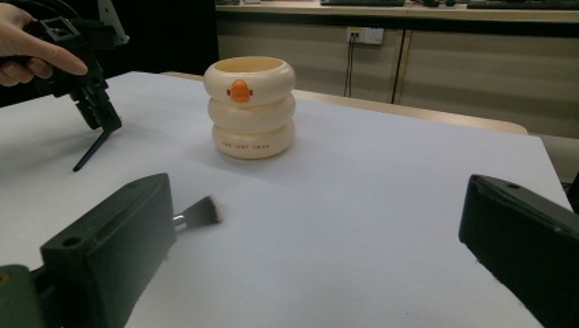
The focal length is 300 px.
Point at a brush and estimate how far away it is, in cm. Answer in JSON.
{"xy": [200, 215], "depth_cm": 25.1}
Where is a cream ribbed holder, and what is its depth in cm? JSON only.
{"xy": [247, 82], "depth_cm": 29.5}
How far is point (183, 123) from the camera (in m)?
0.440
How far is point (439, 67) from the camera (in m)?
1.418
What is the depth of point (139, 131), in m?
0.420
